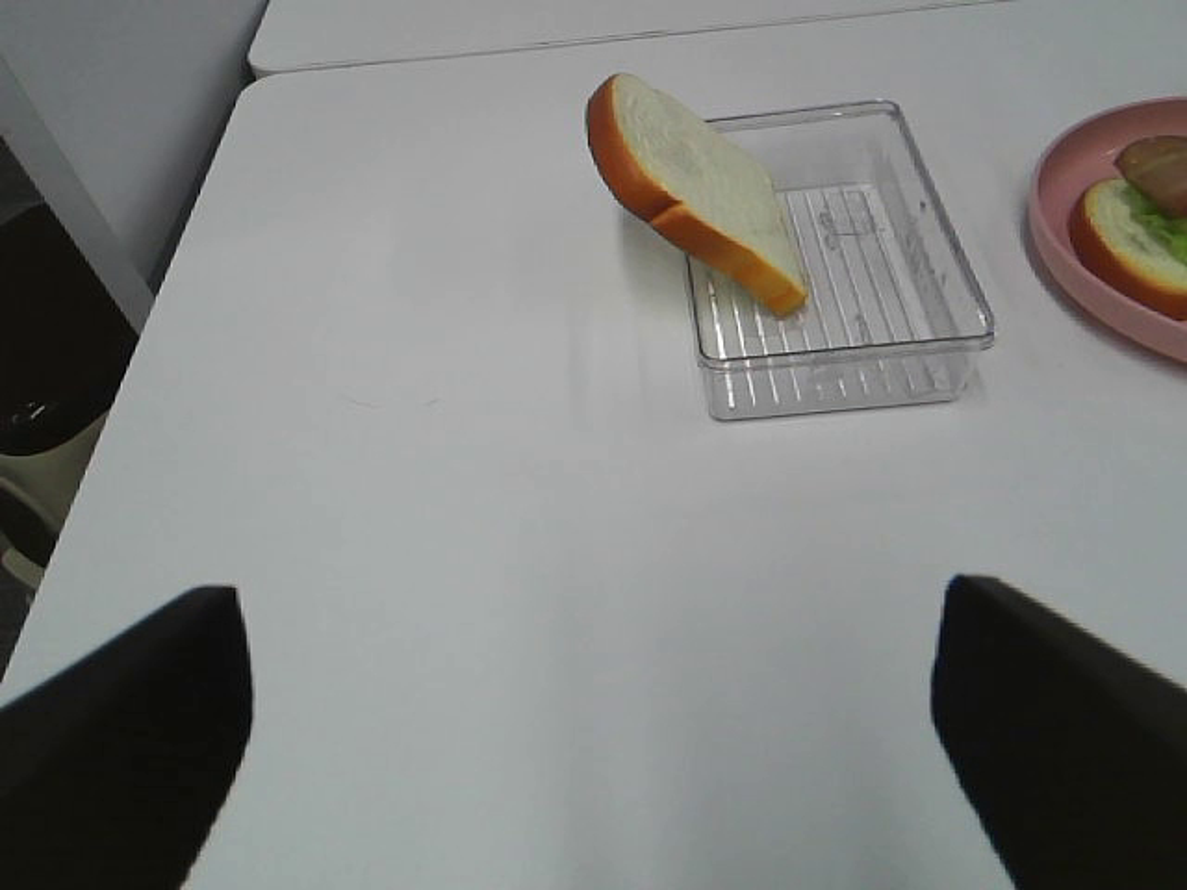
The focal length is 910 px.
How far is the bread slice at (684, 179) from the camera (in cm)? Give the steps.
True size ≈ 13.9 cm
Edge pixels: (588, 107), (802, 266)
Size in the image = √((802 - 588)² + (266 - 107)²) = 267 px
Distance from the camera = focal length × true size / size in the image = 910 × 13.9 / 267 = 47.4 cm
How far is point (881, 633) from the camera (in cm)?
37.0
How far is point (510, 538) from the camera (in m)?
0.41
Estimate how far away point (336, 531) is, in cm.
42.5
